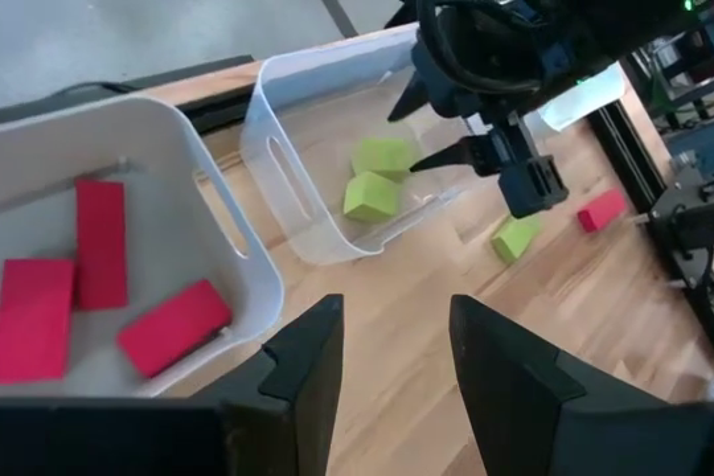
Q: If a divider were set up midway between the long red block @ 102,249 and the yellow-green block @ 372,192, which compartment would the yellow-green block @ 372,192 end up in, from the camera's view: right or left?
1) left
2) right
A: 2) right
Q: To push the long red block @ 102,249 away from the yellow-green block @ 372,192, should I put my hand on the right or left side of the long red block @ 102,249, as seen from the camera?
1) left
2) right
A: 2) right
